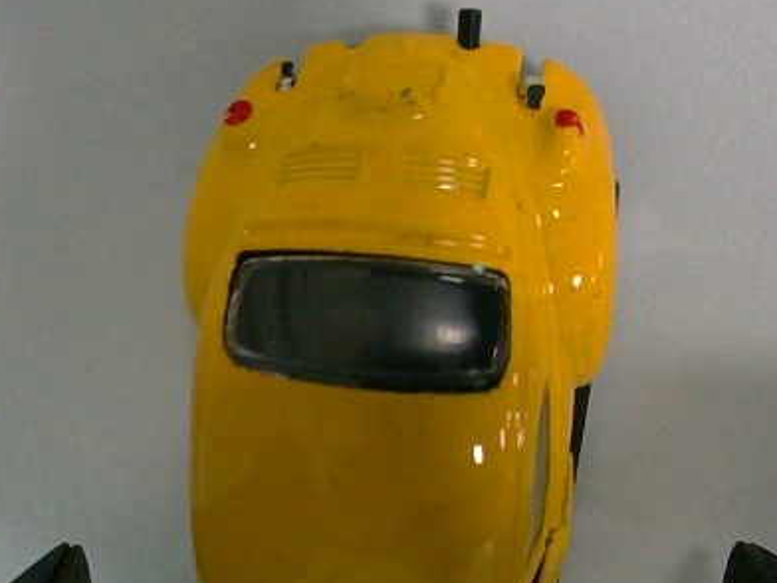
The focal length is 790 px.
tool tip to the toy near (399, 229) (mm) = 48
